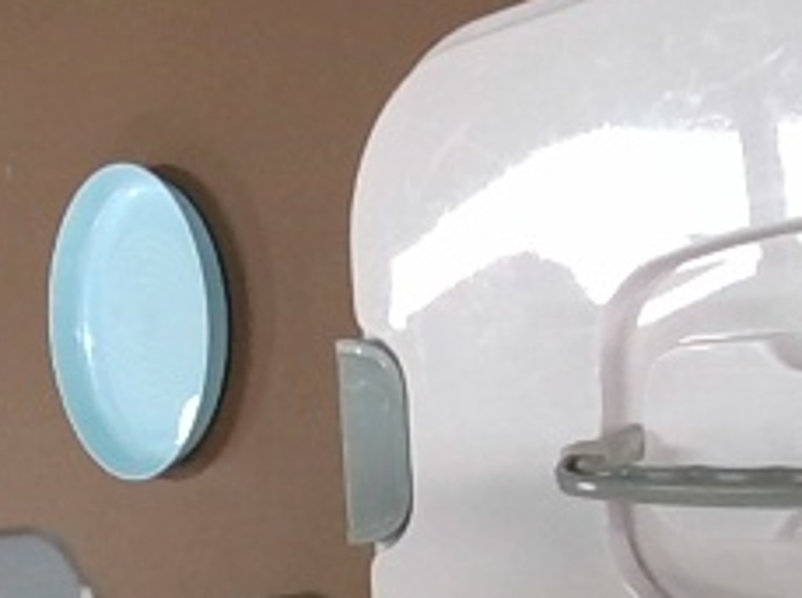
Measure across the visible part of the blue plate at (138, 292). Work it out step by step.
True size: about 18.1 cm
Opposite edges: (138, 166), (138, 477)
Apparent size = 477 - 166 = 311 px
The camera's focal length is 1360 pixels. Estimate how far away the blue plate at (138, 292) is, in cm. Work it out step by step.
Depth = focal length * true size / apparent size = 1360 * 18.1 / 311 = 79.2 cm
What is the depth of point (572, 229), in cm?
35.5
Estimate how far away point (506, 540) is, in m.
0.384
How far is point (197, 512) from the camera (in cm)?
78.7
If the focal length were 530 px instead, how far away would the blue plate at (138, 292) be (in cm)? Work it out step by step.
Depth = focal length * true size / apparent size = 530 * 18.1 / 311 = 30.8 cm
